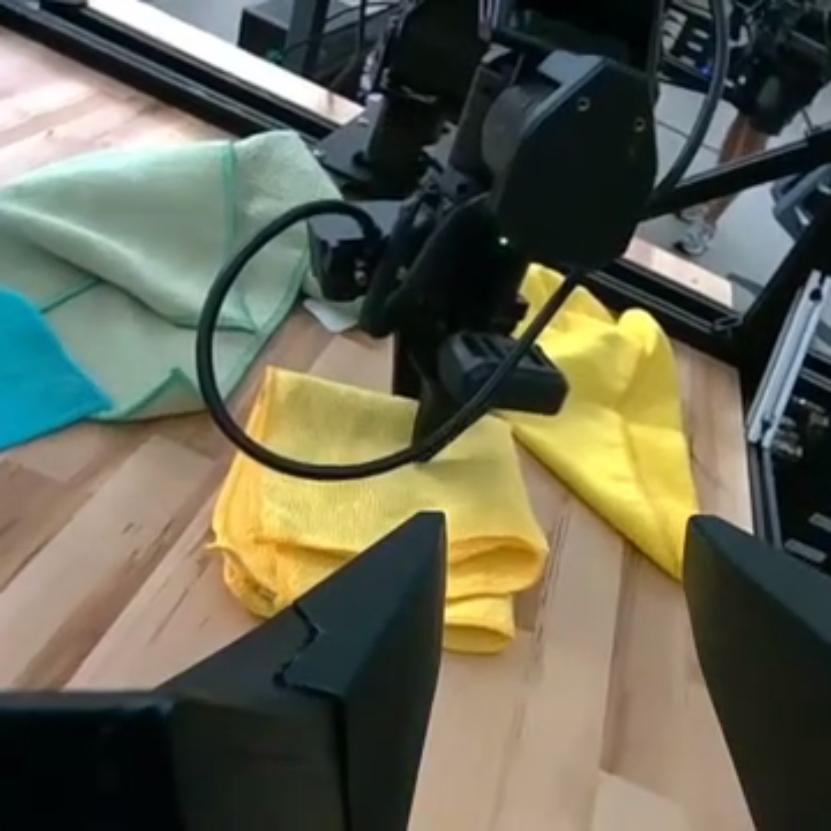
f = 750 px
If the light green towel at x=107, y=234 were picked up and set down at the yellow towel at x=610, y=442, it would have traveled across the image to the right.
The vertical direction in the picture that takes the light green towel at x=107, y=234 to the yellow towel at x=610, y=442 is down.
